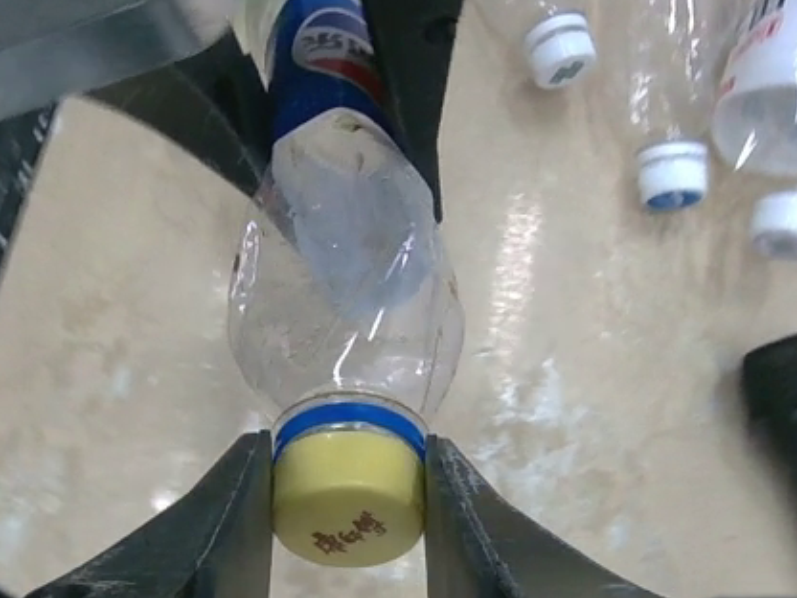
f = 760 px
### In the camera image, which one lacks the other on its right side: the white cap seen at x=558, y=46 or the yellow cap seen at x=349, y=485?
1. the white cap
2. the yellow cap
1

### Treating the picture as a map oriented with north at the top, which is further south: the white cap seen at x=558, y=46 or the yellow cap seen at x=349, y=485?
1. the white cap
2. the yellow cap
2

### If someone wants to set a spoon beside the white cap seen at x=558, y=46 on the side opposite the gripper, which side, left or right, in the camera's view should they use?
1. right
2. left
1

